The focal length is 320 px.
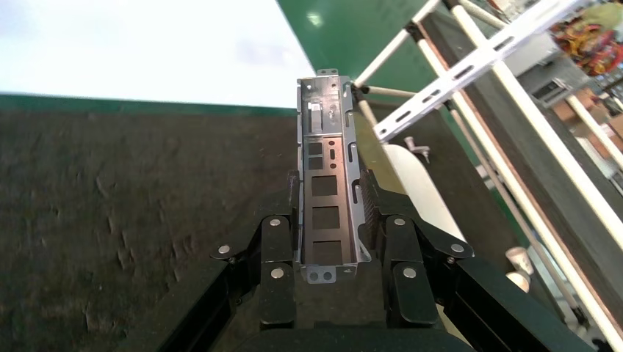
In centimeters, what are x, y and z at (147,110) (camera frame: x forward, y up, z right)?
(21.9, 4.8, -11.4)

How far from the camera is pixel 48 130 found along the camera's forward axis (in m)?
0.178

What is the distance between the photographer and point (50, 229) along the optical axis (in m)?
0.157

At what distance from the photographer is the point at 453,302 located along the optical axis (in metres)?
0.105

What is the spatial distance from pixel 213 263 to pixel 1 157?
0.144 m

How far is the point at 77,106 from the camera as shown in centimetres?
19.3

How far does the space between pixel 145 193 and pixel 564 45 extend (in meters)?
1.360

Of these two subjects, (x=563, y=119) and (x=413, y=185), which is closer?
(x=413, y=185)

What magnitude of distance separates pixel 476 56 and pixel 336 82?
26.6 centimetres

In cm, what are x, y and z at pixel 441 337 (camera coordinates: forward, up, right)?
(6.8, -3.4, 2.8)

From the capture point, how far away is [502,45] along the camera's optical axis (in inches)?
14.26

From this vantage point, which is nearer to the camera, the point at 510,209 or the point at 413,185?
the point at 413,185

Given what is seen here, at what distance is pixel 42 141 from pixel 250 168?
12.4 centimetres

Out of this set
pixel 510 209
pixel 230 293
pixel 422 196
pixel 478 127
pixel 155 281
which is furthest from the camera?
pixel 510 209

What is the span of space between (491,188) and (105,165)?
157.9 centimetres

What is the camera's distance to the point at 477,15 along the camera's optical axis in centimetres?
98.3

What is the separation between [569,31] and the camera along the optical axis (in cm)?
105.0

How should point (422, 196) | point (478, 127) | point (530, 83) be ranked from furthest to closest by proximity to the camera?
point (530, 83)
point (478, 127)
point (422, 196)

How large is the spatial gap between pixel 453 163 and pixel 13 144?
4.615ft

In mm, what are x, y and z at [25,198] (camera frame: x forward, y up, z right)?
(157, -9, -143)

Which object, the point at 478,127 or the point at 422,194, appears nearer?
the point at 422,194

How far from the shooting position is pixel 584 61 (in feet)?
3.417

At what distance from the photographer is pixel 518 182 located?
2.432ft
